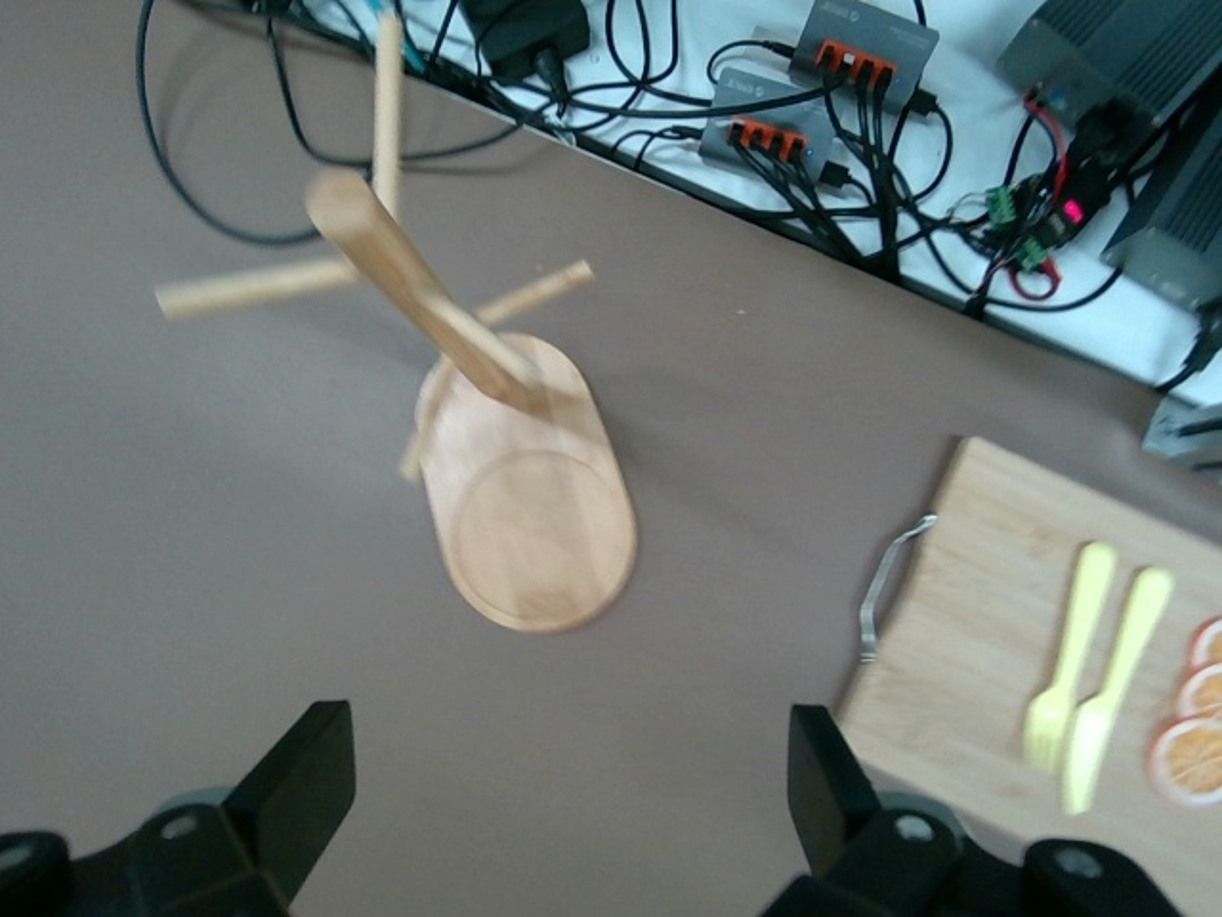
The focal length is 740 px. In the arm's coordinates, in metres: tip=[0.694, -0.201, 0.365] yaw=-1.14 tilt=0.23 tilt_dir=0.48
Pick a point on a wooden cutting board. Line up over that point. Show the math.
Wooden cutting board: at (930, 715)
Going straight down, the gripper lands at: (610, 629)
Offset right in the picture ≈ 0.217 m
Offset up in the picture ≈ -0.060 m
Picture right, in the arm's axes = (cos(yaw), sin(yaw)) = (cos(-1.14), sin(-1.14)) = (0.418, -0.909)
Picture up, in the arm's axes = (-sin(yaw), cos(yaw)) = (0.909, 0.418)
Move = offset right × picture right + offset up × picture up = 0.217 × (0.418, -0.909) + (-0.060) × (0.909, 0.418) = (0.036, -0.222) m
New position = tip + move = (0.694, -0.201) + (0.036, -0.222) = (0.730, -0.423) m
Length of the move = √(0.036² + (-0.222)²) = 0.225 m
Lined up before moving (within 0.02 m)? 0.225 ≥ 0.02, so no
